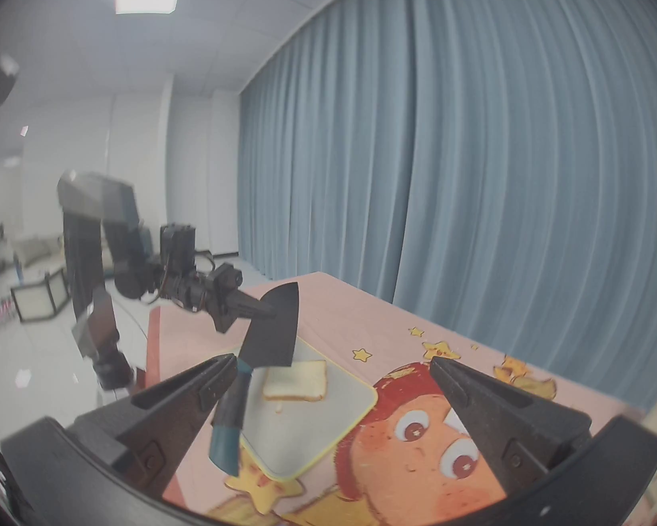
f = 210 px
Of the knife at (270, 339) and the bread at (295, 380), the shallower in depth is the knife.
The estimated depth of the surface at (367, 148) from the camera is 1.11 metres.
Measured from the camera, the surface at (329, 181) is 1.38 metres away.
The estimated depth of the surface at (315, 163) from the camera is 1.48 metres.
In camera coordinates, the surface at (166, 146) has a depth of 2.09 metres.
